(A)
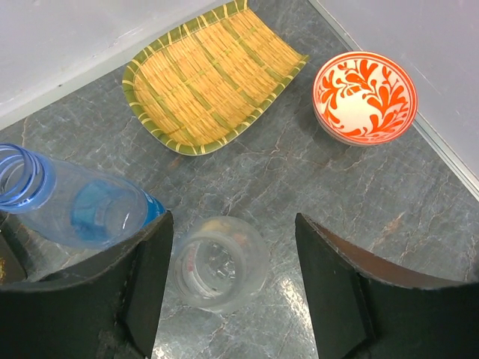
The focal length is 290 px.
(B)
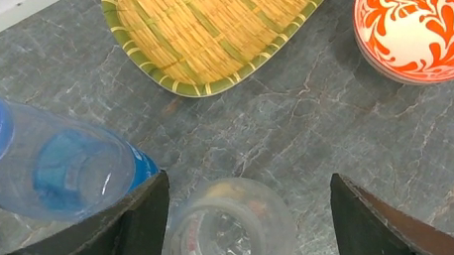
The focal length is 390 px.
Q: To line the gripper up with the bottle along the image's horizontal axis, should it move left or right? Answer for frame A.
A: Left.
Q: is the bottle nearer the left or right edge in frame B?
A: Left.
